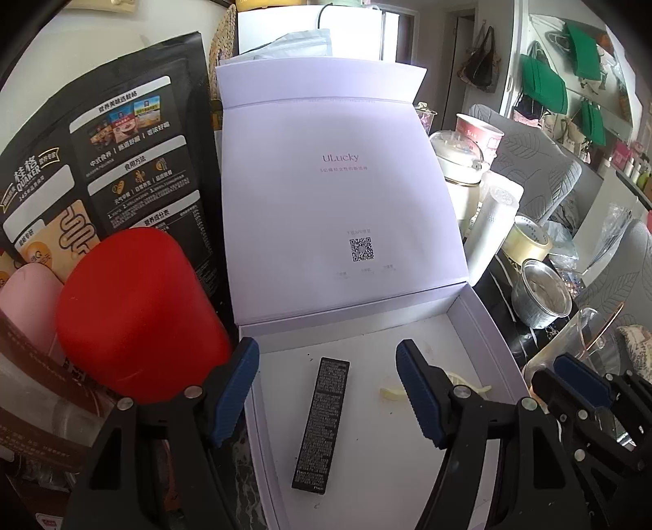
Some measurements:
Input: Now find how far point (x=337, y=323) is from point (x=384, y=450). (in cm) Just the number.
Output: 12.3
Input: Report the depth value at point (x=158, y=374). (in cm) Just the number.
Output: 10.3
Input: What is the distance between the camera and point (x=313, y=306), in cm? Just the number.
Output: 19.8
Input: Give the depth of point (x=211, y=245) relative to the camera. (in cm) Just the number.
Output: 21.5
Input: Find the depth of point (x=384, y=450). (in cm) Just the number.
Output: 17.1
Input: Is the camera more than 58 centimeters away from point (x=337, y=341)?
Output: No
